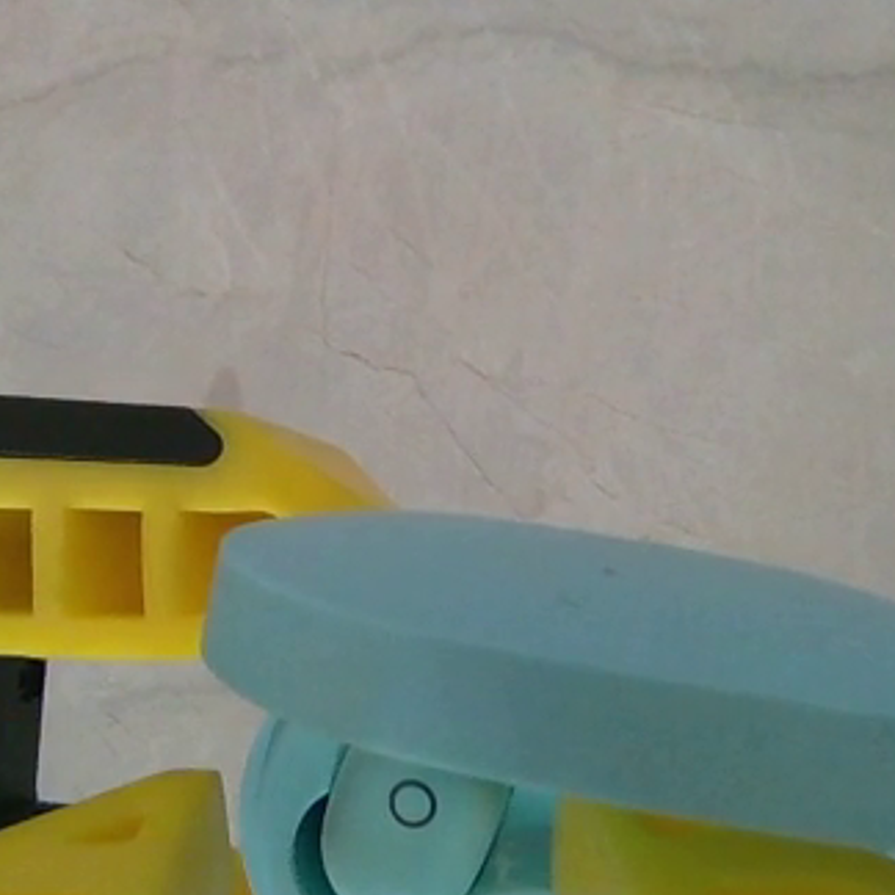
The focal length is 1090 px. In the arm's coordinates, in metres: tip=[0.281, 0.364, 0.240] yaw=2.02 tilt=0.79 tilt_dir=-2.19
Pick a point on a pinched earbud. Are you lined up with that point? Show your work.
Pinched earbud: pixel (412, 832)
Where the gripper would land if lowered vertically: (400, 820)
Gap right in the image ≈ 0.001 m
Gap up in the image ≈ 0.000 m
Image right, in the arm's axes = (cos(yaw), sin(yaw)) = (cos(2.02), sin(2.02)) = (-0.434, 0.901)
Image up, in the arm's axes = (-sin(yaw), cos(yaw)) = (-0.901, -0.434)
Move = gap right × image right + gap up × image up = 0.001 × (-0.434, 0.901) + 0.000 × (-0.901, -0.434) = (0.000, 0.001) m
New position = tip + move = (0.281, 0.364) + (0.000, 0.001) = (0.281, 0.365) m
Distance to move = √(0.000² + 0.001²) = 0.001 m
Lined up (within 0.02 m)? 0.001 < 0.02, so yes
